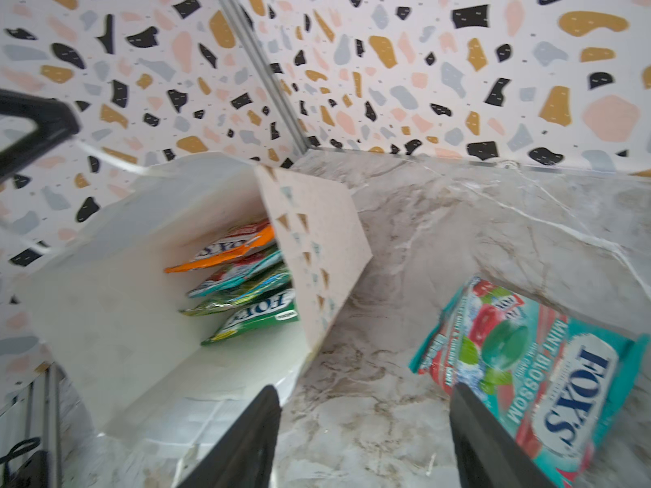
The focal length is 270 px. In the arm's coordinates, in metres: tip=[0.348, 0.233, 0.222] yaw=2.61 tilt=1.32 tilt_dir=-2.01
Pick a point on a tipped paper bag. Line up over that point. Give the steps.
Tipped paper bag: pixel (127, 295)
Spot straight below the gripper: below the picture
Error right in the picture ≈ -0.245 m
Error up in the picture ≈ 0.125 m
Picture right, in the arm's axes = (cos(yaw), sin(yaw)) = (cos(2.61), sin(2.61)) = (-0.862, 0.507)
Picture up, in the arm's axes = (-sin(yaw), cos(yaw)) = (-0.507, -0.862)
Move = error right × picture right + error up × picture up = -0.245 × (-0.862, 0.507) + 0.125 × (-0.507, -0.862) = (0.148, -0.232) m
New position = tip + move = (0.348, 0.233) + (0.148, -0.232) = (0.496, 0.001) m
Length of the move = √(0.148² + (-0.232)²) = 0.275 m
Lined up to begin with (within 0.02 m)? 0.275 ≥ 0.02, so no
